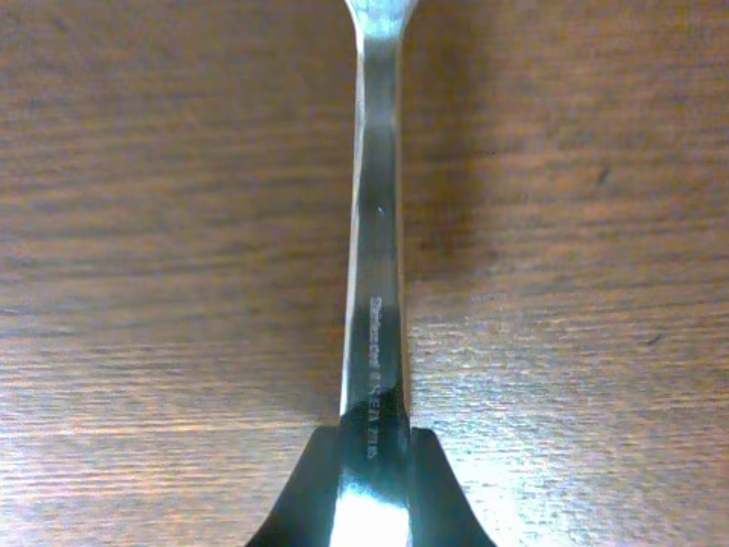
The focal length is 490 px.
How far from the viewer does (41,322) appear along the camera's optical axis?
10.3 centimetres

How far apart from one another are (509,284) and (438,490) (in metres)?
0.049

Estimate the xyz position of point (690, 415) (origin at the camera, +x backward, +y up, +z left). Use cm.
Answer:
(-10.8, -3.1, -7.2)

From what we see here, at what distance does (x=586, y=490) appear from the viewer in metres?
0.111

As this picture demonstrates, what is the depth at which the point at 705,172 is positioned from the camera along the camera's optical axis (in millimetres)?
98

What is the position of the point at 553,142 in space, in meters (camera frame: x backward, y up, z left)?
(-0.097, 0.026, -0.038)

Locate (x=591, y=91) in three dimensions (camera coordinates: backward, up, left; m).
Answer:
(-0.095, 0.036, -0.045)

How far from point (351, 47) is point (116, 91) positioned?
1.83 inches

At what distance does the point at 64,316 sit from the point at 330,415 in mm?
60

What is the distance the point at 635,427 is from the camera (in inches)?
4.26

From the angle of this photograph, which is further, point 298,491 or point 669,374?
point 669,374

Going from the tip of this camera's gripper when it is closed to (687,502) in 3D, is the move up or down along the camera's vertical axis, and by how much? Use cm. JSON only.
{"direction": "down", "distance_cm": 1.8}

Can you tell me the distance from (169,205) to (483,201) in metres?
0.063

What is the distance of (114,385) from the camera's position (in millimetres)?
106

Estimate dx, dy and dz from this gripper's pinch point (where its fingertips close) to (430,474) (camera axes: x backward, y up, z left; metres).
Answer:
(0.023, 0.005, -0.009)

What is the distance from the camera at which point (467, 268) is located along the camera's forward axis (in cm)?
10.2

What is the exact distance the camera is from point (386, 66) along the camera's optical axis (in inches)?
3.63

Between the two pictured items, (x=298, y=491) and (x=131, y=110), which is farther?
(x=131, y=110)

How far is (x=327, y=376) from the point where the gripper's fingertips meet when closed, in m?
0.019

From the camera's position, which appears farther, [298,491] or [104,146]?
[104,146]

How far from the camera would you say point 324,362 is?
10.5cm

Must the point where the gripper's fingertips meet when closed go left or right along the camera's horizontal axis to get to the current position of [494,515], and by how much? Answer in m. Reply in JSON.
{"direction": "right", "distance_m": 0.029}

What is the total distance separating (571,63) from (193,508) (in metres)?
0.124

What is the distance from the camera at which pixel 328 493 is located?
0.069 metres

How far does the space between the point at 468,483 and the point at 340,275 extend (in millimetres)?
55
